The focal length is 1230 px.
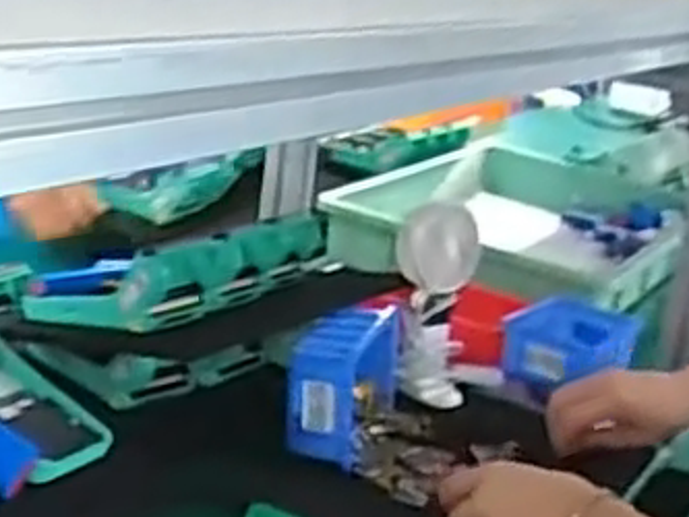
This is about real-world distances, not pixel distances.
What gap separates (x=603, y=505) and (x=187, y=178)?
0.80m

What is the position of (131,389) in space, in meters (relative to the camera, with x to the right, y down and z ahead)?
(-0.171, 0.105, 0.990)

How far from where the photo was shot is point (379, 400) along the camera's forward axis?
3.471ft

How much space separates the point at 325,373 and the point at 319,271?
0.55 metres

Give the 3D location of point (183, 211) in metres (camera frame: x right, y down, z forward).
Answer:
(-0.189, -0.055, 1.441)

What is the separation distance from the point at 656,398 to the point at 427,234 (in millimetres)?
233

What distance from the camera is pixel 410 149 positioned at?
1816 millimetres

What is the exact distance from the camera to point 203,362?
106.0 centimetres

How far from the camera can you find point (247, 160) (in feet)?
4.75

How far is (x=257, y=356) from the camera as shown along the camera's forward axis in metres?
1.10

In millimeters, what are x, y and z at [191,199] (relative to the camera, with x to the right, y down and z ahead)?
(-179, -69, 1438)

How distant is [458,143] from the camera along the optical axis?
1.90m

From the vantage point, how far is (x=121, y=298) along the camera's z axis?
95.4 cm

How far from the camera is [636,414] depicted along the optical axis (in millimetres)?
1000

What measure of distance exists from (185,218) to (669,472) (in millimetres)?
620

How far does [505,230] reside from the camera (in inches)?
70.32
